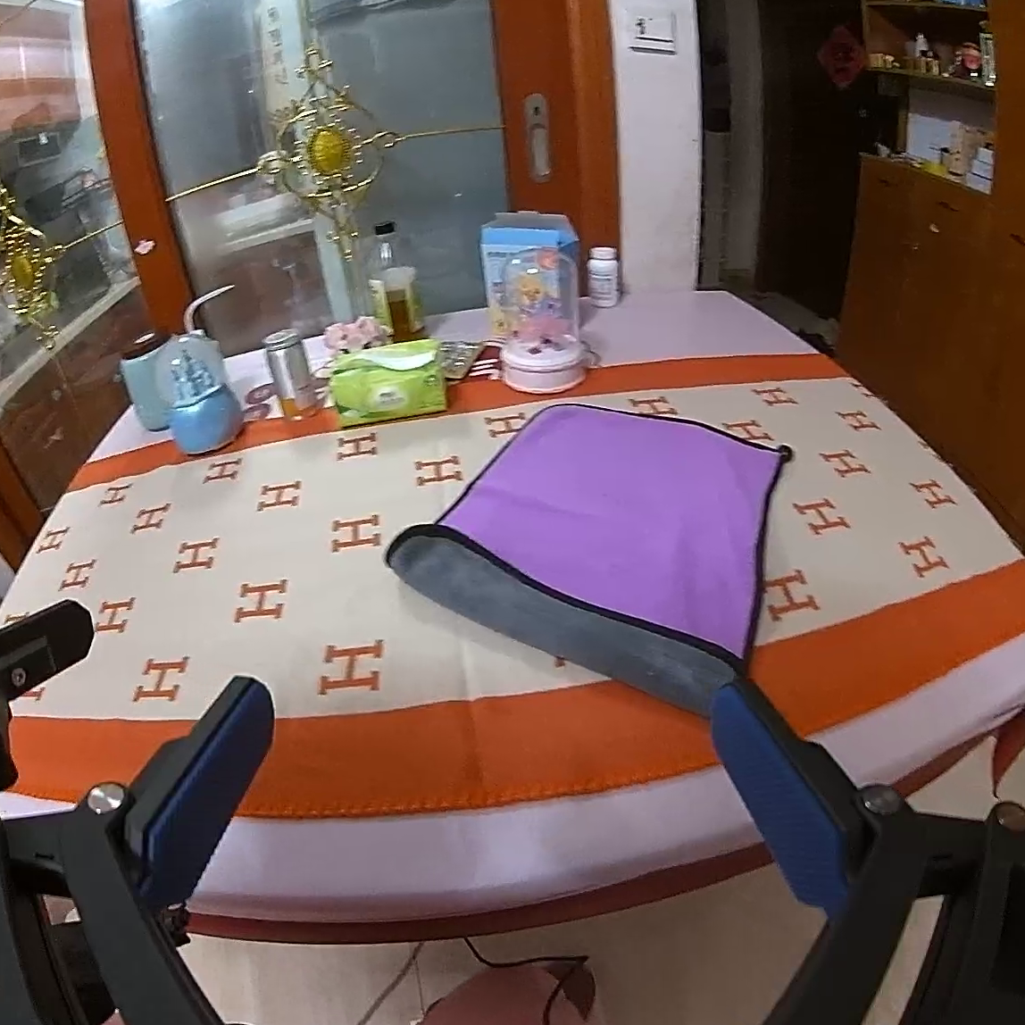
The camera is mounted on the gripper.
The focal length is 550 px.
How long is the green tissue pack at its longest point? (Unit: cm) Round it.
=> 14 centimeters
I want to know how far the green tissue pack is from the camera. (Unit: cm) Round it.
=> 62 centimeters
